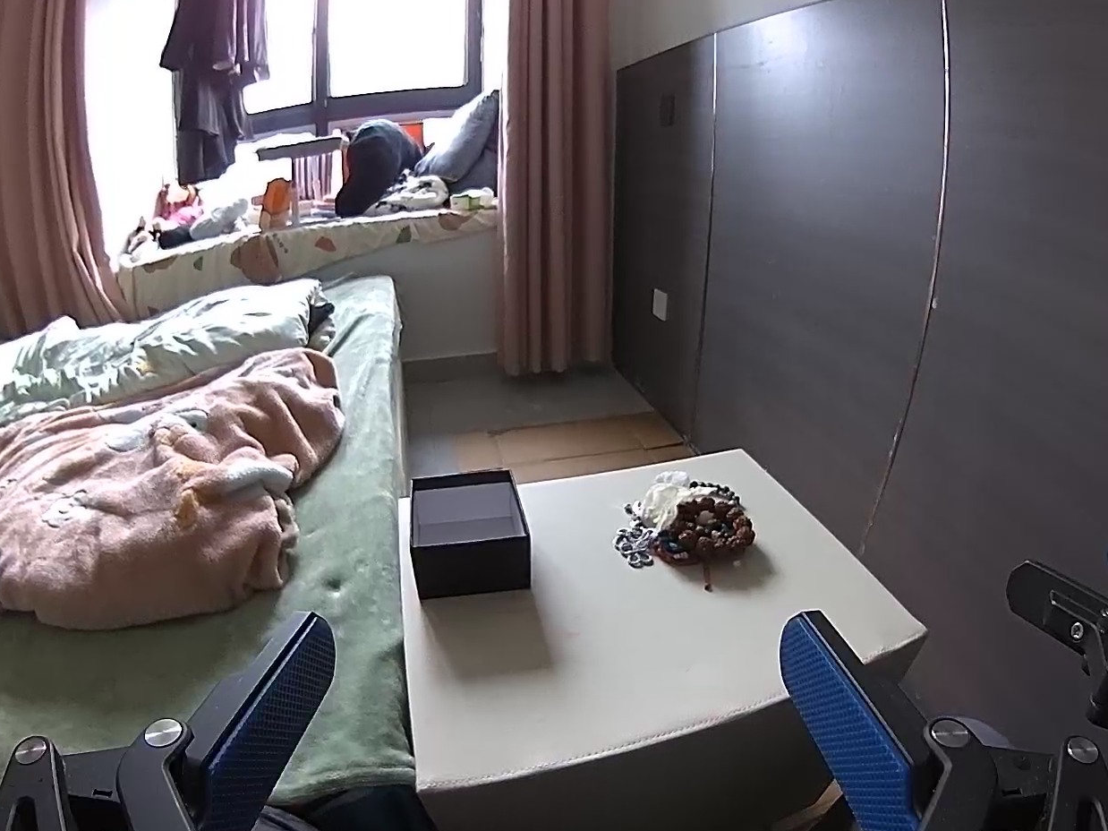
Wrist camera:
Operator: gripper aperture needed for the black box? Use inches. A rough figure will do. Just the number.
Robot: 4
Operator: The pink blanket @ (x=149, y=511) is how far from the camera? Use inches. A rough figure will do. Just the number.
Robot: 17
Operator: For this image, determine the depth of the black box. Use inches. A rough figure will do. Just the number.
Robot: 20
